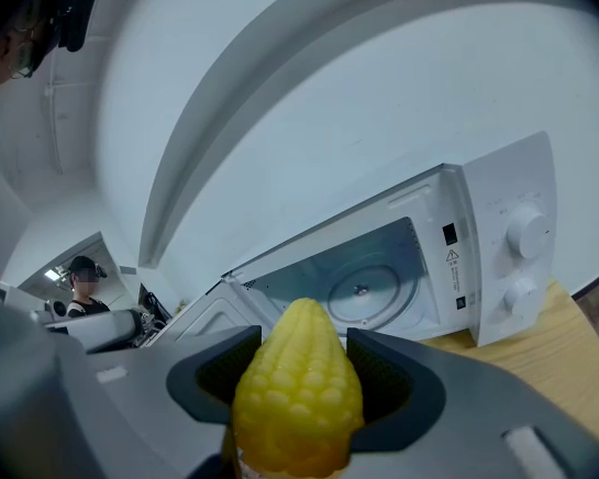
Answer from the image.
Which of these two is further from the camera: the point at [423, 292], the point at [290, 192]?
Answer: the point at [290, 192]
Locate the corn and estimate the distance from the camera (centimeters).
Answer: [298, 402], 5cm
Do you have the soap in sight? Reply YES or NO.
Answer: NO
Locate the turntable with one point.
Answer: [363, 290]
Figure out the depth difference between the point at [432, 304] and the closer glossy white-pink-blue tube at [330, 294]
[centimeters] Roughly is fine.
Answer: glossy white-pink-blue tube not visible
